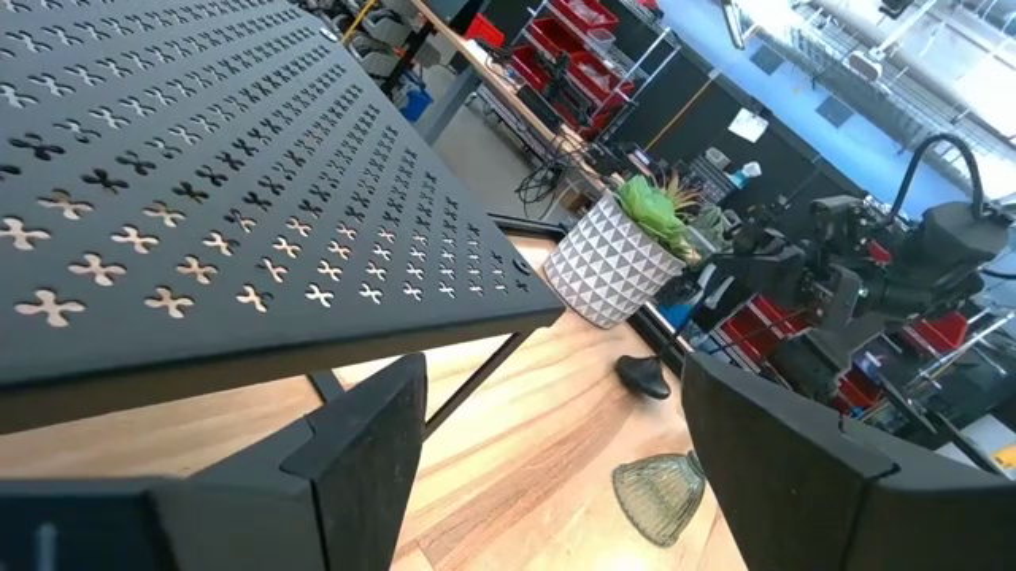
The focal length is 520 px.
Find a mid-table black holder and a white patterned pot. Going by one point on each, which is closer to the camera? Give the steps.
Mid-table black holder: pixel (248, 240), depth ≈ 11.4 cm
White patterned pot: pixel (608, 267), depth ≈ 60.3 cm
Compare the depths: 11.4 < 60.3
Answer: mid-table black holder
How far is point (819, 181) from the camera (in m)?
4.193
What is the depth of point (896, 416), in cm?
352.3
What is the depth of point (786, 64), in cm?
424.8
